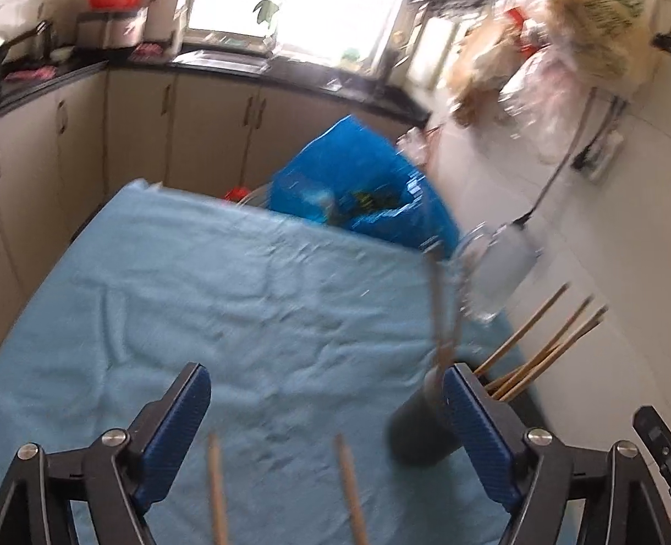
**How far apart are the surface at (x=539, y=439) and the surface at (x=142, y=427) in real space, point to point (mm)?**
~107 mm.

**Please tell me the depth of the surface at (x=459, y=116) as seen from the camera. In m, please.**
~0.954 m.

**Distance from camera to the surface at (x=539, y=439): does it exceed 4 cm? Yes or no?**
Yes.

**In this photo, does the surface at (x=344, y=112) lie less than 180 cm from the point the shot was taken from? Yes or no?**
Yes.

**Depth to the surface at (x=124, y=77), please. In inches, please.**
~42.5 in.

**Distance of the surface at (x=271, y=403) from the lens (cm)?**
~31.5 cm.

